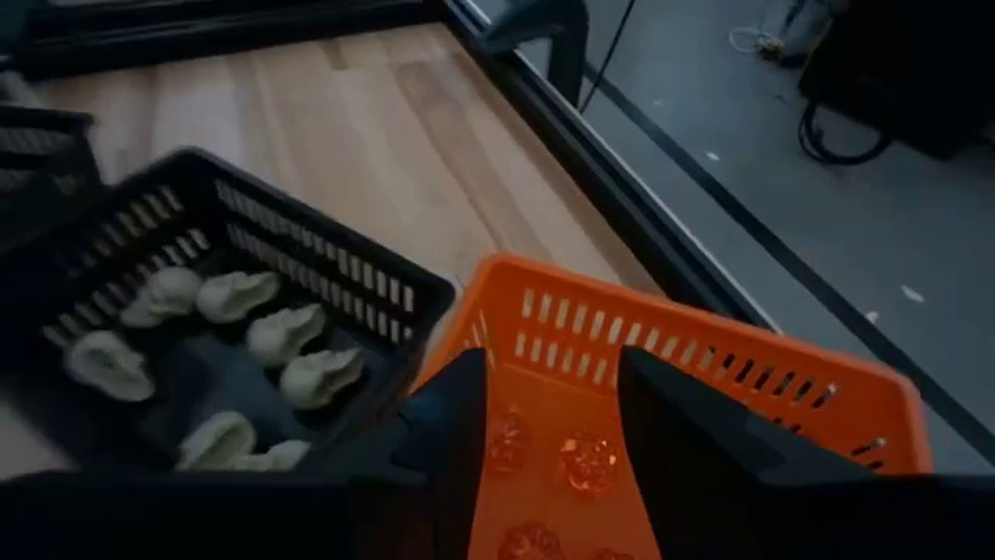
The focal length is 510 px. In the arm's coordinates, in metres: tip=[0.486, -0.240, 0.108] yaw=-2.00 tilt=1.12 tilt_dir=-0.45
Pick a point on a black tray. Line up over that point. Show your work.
Black tray: at (185, 234)
Where the gripper would land: (515, 528)
Error right in the image ≈ -0.157 m
Error up in the image ≈ 0.117 m
Image right, in the arm's axes = (cos(yaw), sin(yaw)) = (cos(-2.00), sin(-2.00)) = (-0.416, -0.909)
Image up, in the arm's axes = (-sin(yaw), cos(yaw)) = (0.909, -0.416)
Move = error right * image right + error up * image up = -0.157 * (-0.416, -0.909) + 0.117 * (0.909, -0.416) = (0.172, 0.094) m
Goal = tip + move = (0.486, -0.240) + (0.172, 0.094) = (0.658, -0.146) m
Distance to move = sqrt(0.172^2 + 0.094^2) = 0.196 m
Lined up to begin with (within 0.02 m)? 0.196 >= 0.02, so no
